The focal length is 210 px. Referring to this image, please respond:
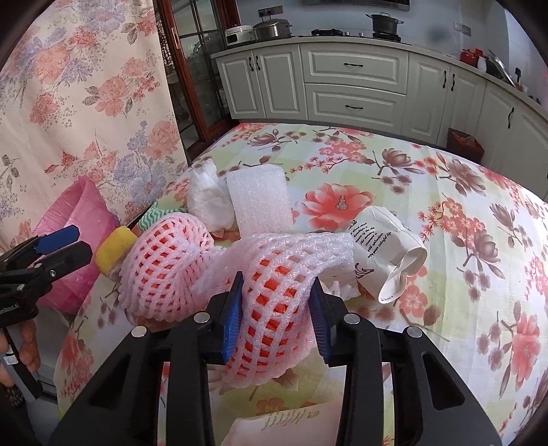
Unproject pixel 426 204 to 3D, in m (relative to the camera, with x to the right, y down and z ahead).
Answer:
(0.175, -0.026, 0.198)

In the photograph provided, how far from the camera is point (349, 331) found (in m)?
0.07

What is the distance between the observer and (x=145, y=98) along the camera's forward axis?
1.411 ft

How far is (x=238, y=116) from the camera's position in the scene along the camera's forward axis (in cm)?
175.5

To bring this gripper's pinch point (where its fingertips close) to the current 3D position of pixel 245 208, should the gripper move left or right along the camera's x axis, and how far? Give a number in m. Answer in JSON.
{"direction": "left", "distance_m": 0.027}

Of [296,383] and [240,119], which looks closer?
[296,383]

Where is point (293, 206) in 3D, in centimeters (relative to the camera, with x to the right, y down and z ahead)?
(1.9, -2.3, 23.0)

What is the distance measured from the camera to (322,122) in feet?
4.83

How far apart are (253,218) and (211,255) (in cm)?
5.3

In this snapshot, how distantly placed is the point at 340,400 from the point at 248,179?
192 mm

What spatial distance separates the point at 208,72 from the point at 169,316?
2213 mm

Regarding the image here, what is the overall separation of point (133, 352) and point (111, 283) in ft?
0.73

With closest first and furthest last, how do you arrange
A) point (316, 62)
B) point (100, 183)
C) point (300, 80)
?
point (100, 183), point (316, 62), point (300, 80)

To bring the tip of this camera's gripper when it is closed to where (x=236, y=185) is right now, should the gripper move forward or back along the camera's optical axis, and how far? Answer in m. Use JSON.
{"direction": "forward", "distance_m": 0.052}

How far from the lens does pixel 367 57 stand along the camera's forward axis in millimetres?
925

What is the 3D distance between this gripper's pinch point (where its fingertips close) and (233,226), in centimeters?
11.0

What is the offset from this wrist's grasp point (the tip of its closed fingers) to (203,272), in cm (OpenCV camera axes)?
(-5.2, -0.5, 1.2)

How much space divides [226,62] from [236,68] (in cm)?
11.6

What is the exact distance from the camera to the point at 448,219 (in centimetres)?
18.0

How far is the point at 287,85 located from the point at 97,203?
60.71 inches

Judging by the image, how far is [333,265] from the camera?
10.5 cm

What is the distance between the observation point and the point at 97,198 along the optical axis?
265 millimetres

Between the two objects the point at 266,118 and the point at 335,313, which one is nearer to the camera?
the point at 335,313

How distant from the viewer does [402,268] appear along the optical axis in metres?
0.13

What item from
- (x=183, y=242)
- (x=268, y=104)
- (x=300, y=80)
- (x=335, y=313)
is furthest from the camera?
(x=268, y=104)

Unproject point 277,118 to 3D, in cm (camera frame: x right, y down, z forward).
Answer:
(2.2, -90.8, 161.5)

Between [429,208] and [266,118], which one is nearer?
[429,208]
